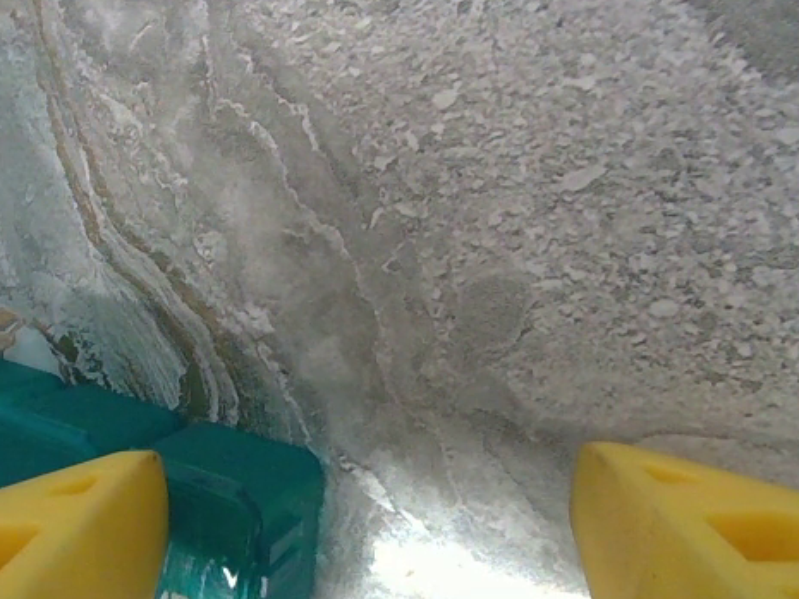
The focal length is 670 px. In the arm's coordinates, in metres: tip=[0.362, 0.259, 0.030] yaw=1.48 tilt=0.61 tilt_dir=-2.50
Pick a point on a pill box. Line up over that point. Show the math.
Pill box: pixel (225, 517)
Going straight down, the gripper lands at: (405, 450)
Error right in the image ≈ -0.019 m
Error up in the image ≈ -0.005 m
Image right, in the arm's axes = (cos(yaw), sin(yaw)) = (cos(1.48), sin(1.48)) = (0.091, 0.996)
Image up, in the arm's axes = (-sin(yaw), cos(yaw)) = (-0.996, 0.091)
Move = error right × image right + error up × image up = -0.019 × (0.091, 0.996) + (-0.005) × (-0.996, 0.091) = (0.003, -0.019) m
Target = tip + move = (0.362, 0.259) + (0.003, -0.019) = (0.365, 0.240) m
Distance to move = √(0.003² + (-0.019)²) = 0.019 m
Already lined up (within 0.02 m)? 0.019 < 0.02, so yes
